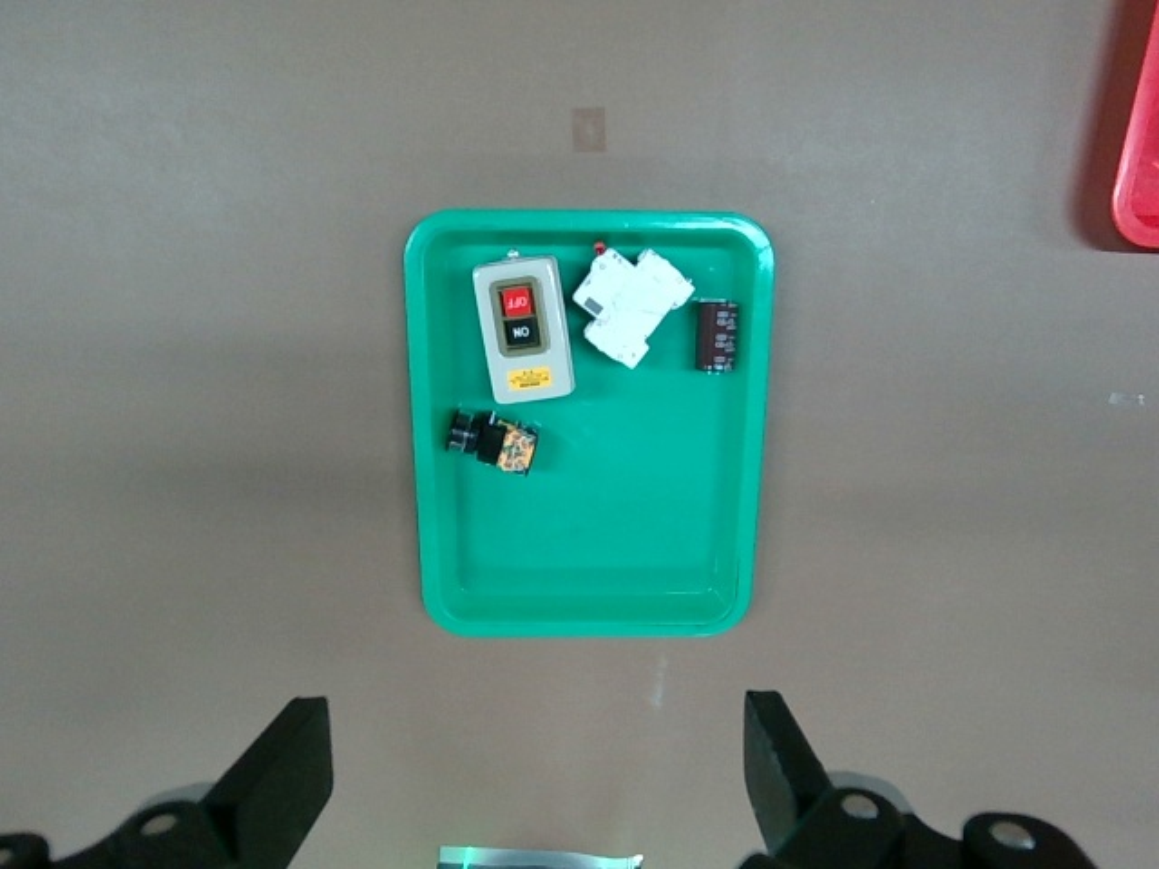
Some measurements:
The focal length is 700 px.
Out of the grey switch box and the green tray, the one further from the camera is the green tray.
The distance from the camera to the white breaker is 50 cm.
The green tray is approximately 26 cm in width.
